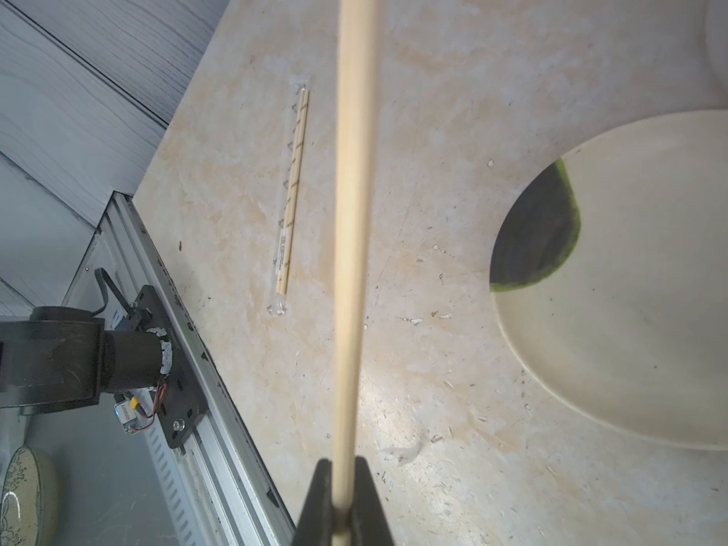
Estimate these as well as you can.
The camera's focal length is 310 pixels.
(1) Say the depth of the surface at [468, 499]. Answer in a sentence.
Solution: That's 7.6 in.
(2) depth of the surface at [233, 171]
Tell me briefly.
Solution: Estimated at 13.9 in.
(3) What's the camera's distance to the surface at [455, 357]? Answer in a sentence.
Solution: Its depth is about 8.3 in.
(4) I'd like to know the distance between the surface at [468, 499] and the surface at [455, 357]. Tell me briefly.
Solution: 3.2 in
